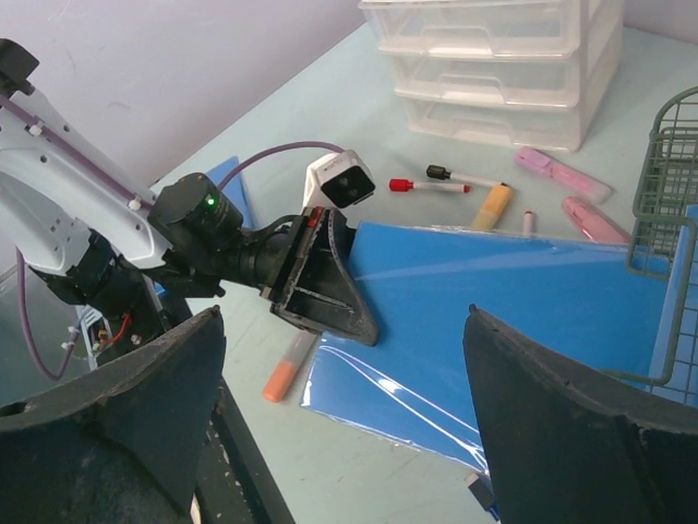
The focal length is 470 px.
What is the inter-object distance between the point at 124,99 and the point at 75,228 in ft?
1.23

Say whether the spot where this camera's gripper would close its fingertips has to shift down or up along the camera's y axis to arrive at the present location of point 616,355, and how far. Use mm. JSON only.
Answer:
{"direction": "down", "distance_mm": 40}

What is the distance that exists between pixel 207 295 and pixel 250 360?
12.1 centimetres

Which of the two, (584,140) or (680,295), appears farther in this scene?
(584,140)

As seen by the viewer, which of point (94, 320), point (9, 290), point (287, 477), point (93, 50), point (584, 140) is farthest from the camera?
point (9, 290)

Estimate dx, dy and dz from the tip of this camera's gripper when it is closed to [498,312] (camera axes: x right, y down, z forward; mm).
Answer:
(105, 18, 173)

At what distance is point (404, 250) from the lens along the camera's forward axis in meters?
0.37

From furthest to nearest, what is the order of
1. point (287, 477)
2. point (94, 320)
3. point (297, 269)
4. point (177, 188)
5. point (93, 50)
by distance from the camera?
point (93, 50) → point (94, 320) → point (287, 477) → point (177, 188) → point (297, 269)

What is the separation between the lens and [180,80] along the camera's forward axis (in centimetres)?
85.4

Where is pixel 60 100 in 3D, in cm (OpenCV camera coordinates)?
(-47.7, -26.6, 77.1)

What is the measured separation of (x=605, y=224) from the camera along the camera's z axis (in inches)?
18.65

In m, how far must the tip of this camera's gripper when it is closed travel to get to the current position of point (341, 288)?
0.22

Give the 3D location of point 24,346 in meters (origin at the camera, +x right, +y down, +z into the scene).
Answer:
(-0.514, 0.134, 0.738)

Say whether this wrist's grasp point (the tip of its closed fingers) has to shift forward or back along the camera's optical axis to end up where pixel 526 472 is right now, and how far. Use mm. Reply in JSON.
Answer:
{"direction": "back", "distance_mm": 52}

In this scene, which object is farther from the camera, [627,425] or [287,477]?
[287,477]

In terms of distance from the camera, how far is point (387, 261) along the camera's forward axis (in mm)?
376

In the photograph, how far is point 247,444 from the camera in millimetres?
507

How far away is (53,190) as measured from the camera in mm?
391

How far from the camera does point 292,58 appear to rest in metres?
0.94

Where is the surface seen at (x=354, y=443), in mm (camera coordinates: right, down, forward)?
(6, 178, 460)

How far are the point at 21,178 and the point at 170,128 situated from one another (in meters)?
0.55

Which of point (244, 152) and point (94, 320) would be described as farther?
point (244, 152)

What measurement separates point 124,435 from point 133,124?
0.90 meters

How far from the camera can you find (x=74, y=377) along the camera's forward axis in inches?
25.86

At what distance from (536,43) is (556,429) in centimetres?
47.8

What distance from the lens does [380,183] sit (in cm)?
64.2

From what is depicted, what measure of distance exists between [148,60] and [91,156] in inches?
19.62
